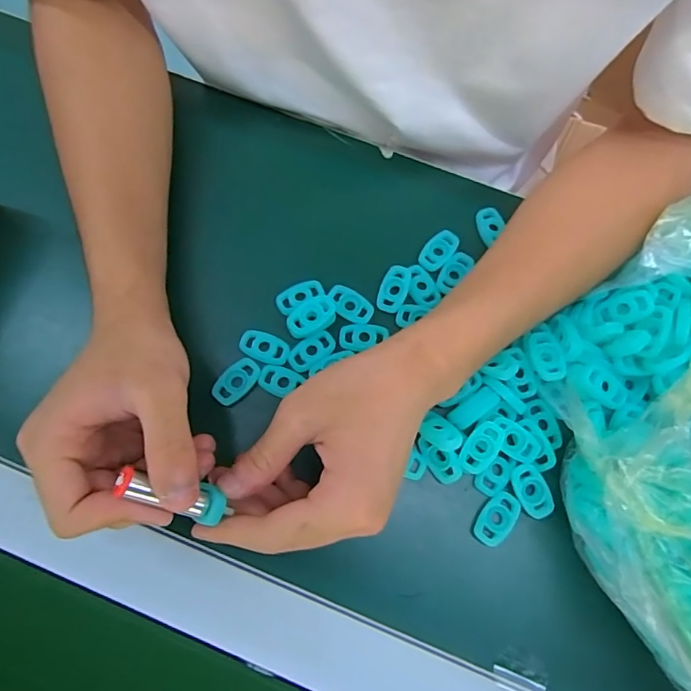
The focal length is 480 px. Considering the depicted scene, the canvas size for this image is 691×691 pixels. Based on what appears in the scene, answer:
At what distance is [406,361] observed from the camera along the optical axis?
24.5 cm

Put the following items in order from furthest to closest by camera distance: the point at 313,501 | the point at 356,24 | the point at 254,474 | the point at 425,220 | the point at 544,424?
1. the point at 425,220
2. the point at 544,424
3. the point at 356,24
4. the point at 254,474
5. the point at 313,501

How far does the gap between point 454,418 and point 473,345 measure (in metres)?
0.055

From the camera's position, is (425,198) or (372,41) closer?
(372,41)

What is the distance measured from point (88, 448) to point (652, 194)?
0.338 m

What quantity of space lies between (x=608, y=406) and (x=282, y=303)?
21.4 centimetres

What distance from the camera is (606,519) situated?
0.247 meters

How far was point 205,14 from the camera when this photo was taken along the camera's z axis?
0.304 meters

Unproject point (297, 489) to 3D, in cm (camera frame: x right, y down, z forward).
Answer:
(-2.7, 8.1, 27.1)

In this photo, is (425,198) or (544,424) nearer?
(544,424)

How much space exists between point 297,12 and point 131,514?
11.19 inches

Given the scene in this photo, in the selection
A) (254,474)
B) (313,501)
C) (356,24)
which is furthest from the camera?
(356,24)

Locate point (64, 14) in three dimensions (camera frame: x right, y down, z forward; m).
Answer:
(-0.171, -0.201, 0.292)

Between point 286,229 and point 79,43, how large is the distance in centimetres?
16.5

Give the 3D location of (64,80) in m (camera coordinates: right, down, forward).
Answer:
(-0.171, -0.162, 0.294)

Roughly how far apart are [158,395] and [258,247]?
15.7cm

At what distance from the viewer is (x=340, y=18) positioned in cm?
27.0

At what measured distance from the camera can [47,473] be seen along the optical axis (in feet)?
0.701

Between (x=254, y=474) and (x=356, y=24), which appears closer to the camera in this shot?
(x=254, y=474)

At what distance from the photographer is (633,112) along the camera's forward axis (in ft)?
0.974

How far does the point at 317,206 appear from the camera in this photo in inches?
14.10

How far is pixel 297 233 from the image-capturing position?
1.167 feet

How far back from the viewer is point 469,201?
1.144ft
